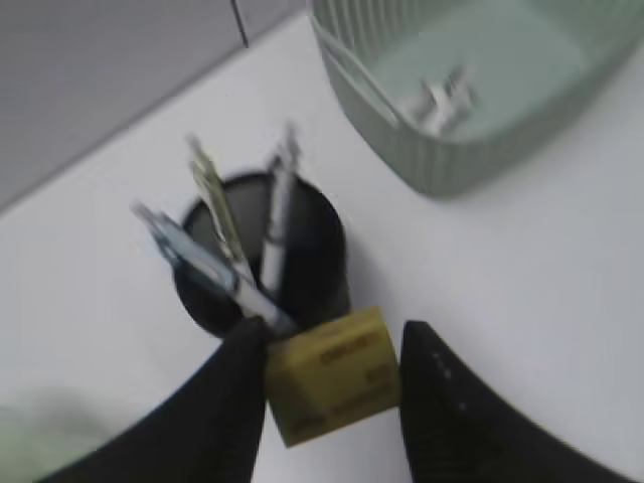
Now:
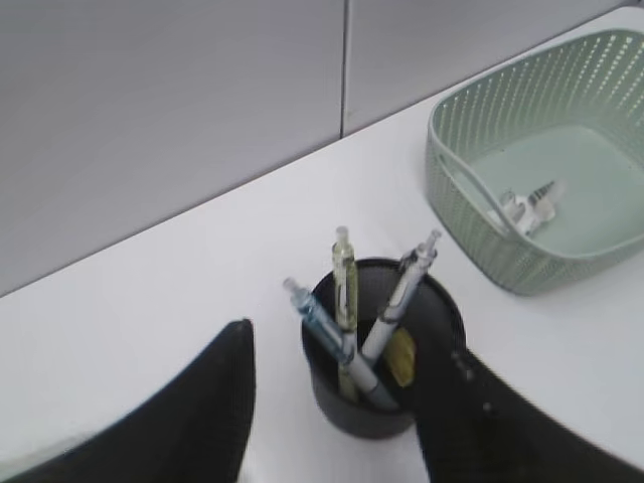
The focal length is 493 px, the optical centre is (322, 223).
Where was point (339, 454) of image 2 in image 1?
hidden
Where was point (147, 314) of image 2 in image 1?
[64, 269]
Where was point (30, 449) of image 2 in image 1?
out of view
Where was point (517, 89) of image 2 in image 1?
out of view
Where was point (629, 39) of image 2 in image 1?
out of view
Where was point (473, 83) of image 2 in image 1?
out of view
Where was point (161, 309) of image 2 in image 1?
[78, 262]
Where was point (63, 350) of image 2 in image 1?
out of view
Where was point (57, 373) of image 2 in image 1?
out of view
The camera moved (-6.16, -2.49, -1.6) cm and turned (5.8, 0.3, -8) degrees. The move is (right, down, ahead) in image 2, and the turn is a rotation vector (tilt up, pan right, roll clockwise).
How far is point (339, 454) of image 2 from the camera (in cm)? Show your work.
In image 1: hidden, so can't triangulate
Depth: about 31.5 cm
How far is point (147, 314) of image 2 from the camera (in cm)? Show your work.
In image 1: (64, 269)
Lens distortion: small
With the camera's turn undone = (64, 269) rotated by (-5.8, -0.3, 8) degrees = (50, 283)
Shift in x = 50 - 147 = -97 px
Pixels from centre = 50 - 322 = -272 px
Depth = (focal length * move right - pixels from centre * move ahead) / shift = (493 * (-6.16) - (-272) * (-1.6)) / (-97) = (-3036.88 - 435.2) / (-97) = -3472.08 / (-97) = 35.8 cm
